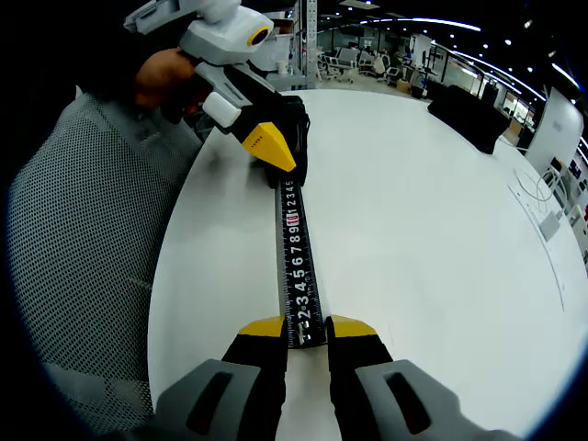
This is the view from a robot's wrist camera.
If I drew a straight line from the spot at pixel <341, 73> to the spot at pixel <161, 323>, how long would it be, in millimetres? 4306mm
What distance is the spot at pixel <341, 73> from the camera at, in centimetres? Somewhere near 294.9cm.
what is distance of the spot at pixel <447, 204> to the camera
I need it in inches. Maybe 7.5in.
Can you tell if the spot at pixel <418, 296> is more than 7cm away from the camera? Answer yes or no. Yes
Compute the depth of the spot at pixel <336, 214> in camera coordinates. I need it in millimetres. The spot at pixel <336, 214> sits about 183mm away.
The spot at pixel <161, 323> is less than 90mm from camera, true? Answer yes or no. No
